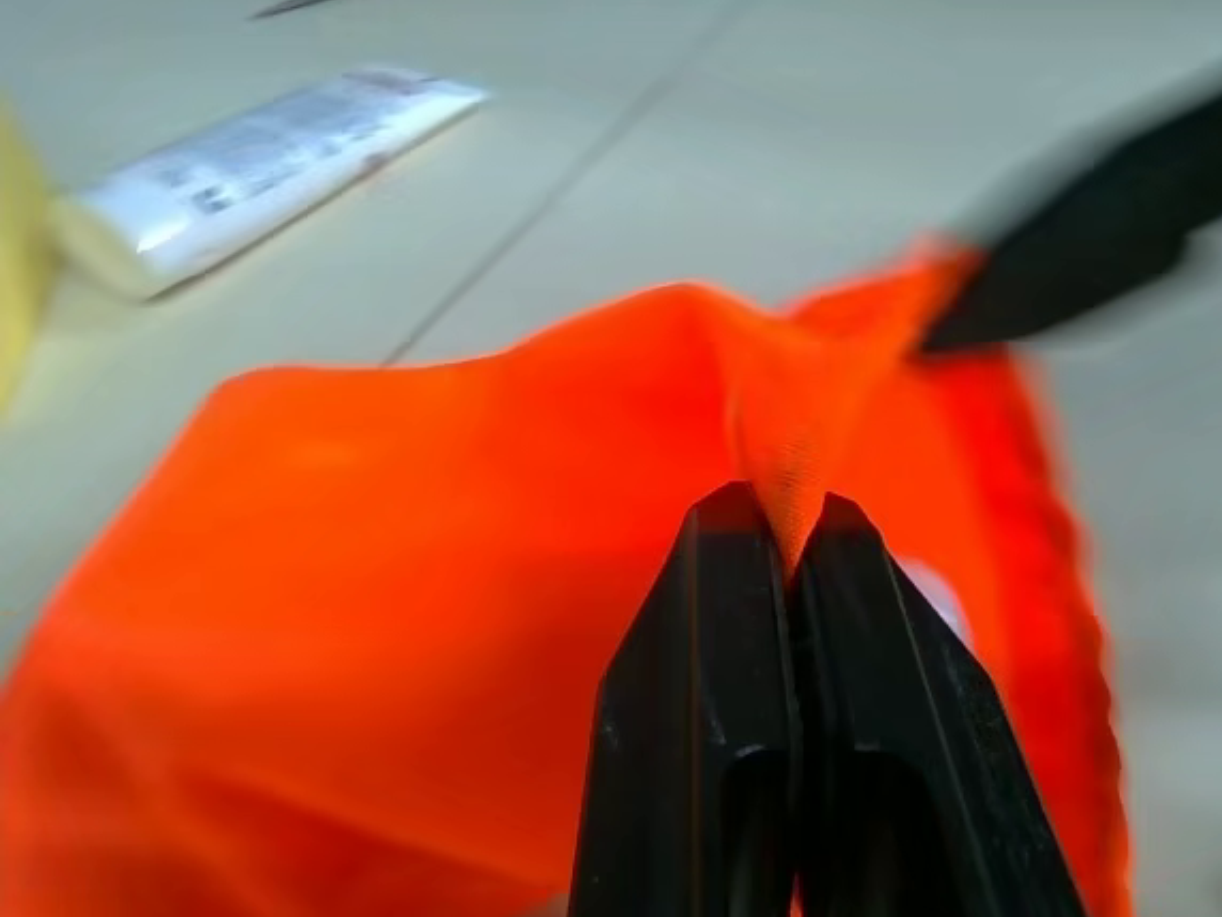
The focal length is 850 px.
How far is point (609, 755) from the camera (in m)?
0.061
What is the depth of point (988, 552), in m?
0.185
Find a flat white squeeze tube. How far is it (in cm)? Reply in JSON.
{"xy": [257, 154], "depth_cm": 28.1}
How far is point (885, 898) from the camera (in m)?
0.061
